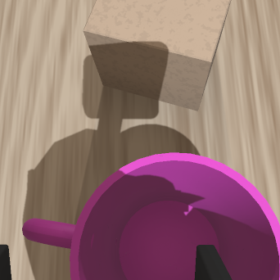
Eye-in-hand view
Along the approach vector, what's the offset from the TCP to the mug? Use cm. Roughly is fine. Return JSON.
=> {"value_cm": 9}
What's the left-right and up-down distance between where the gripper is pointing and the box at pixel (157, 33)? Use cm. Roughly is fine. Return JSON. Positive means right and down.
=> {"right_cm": 2, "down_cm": -9}
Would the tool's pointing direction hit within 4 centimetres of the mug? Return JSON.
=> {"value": false}
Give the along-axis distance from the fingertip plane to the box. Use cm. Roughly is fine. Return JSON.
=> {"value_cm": 9}
